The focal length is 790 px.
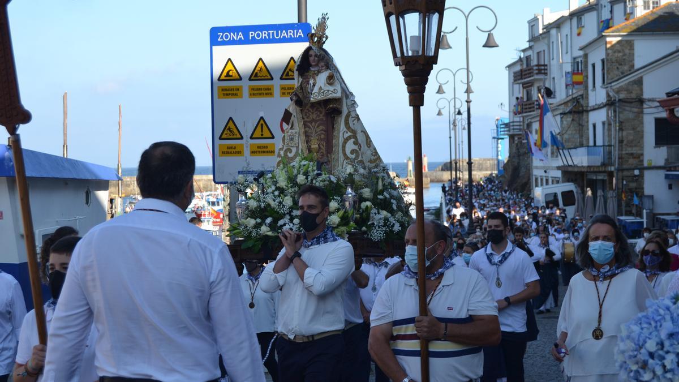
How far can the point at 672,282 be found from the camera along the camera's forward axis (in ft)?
18.4

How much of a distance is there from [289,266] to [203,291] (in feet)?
8.68

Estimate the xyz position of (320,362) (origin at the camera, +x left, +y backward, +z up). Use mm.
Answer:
(136, -5668, -1226)

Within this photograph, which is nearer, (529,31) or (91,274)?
(91,274)

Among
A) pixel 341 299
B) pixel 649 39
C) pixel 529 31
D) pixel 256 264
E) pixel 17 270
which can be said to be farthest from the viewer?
pixel 529 31

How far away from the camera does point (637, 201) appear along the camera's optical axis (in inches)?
1446

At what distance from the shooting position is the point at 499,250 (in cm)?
793

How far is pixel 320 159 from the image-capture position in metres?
7.79

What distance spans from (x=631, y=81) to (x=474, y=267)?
32.4 m

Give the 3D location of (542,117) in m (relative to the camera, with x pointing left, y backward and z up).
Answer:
(-10.40, -40.62, 3.77)

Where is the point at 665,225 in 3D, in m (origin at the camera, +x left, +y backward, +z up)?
(-12.09, -29.36, -1.28)

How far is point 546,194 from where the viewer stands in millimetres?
41750

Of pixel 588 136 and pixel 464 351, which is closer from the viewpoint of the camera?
pixel 464 351

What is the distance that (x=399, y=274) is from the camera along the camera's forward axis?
4832 mm

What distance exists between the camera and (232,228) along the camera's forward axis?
22.7ft

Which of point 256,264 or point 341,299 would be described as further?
point 256,264

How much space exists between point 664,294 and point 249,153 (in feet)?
16.0

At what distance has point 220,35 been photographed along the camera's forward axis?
29.6 feet

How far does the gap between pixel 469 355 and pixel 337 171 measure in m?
3.18

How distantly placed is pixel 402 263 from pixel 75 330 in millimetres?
4263

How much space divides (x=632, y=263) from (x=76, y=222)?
12301 mm

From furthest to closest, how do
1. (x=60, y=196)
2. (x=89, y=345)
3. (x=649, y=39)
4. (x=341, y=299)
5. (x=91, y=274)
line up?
(x=649, y=39) → (x=60, y=196) → (x=341, y=299) → (x=89, y=345) → (x=91, y=274)

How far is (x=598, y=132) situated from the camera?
43094 mm
